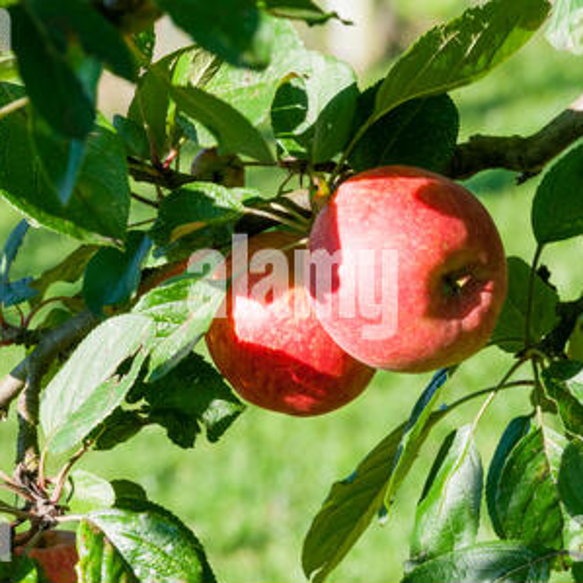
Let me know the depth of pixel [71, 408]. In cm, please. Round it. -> 68 centimeters.
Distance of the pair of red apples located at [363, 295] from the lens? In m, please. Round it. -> 0.65 meters.
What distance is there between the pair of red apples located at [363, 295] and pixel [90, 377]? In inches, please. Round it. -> 4 inches.
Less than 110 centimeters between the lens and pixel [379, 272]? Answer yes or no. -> Yes.
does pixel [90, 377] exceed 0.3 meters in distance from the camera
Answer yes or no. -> Yes.
